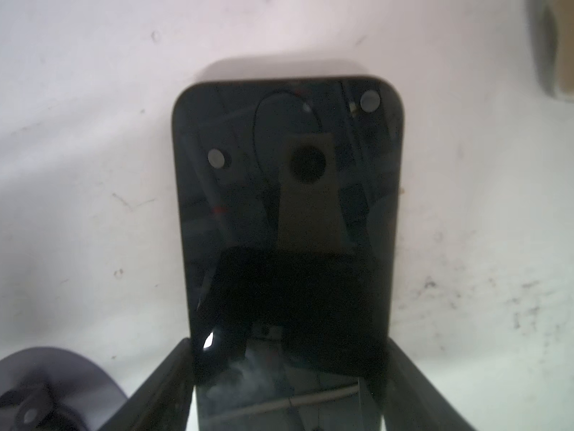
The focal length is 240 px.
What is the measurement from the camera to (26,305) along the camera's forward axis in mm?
100

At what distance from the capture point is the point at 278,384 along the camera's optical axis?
0.088m

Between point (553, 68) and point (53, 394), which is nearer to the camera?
point (553, 68)

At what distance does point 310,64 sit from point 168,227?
0.075m

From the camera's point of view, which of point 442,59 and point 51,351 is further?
point 51,351

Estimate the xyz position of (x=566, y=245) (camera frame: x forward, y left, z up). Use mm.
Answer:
(88, -102, -10)

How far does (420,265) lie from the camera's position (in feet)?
0.299

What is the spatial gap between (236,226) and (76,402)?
10.9 cm

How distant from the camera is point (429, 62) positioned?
7.9 centimetres

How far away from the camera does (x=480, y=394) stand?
0.327 ft

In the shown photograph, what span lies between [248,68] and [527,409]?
16.6cm

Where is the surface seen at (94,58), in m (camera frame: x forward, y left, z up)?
(0.083, 0.066, 0.051)

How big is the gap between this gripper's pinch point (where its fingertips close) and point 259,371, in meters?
0.013

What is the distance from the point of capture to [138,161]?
0.088 meters

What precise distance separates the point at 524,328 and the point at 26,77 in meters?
0.204

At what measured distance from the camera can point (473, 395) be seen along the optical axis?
0.100 m

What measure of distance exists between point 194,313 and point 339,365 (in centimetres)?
5.3

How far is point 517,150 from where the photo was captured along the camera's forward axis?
0.083 metres

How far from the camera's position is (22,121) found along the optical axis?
8.8cm

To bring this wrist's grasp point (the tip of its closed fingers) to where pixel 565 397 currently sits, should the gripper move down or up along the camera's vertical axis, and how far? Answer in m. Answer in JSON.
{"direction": "down", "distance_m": 0.020}

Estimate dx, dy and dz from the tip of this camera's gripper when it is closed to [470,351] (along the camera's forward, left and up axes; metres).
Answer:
(0.001, -0.074, -0.002)

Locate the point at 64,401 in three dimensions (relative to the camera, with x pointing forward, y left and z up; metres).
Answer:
(0.107, 0.097, -0.076)

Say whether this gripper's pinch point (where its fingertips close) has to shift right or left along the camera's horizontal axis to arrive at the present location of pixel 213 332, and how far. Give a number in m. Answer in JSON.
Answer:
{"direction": "left", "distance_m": 0.025}

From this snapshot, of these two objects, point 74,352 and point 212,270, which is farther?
point 74,352

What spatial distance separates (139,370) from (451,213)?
13.8 centimetres
